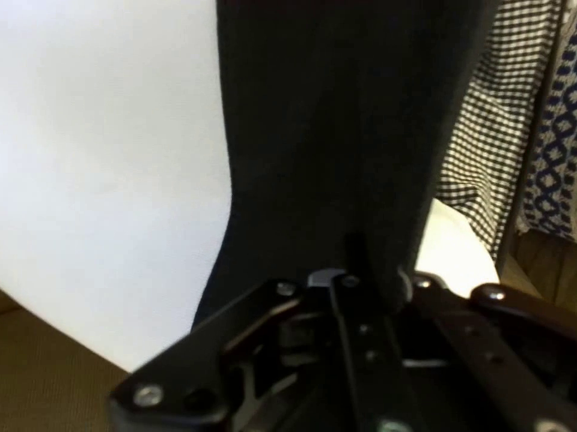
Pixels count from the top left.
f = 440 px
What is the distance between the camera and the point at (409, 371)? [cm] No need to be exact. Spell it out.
Nine centimetres
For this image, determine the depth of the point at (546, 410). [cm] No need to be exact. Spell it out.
Seven centimetres
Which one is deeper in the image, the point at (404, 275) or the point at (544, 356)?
The point at (404, 275)
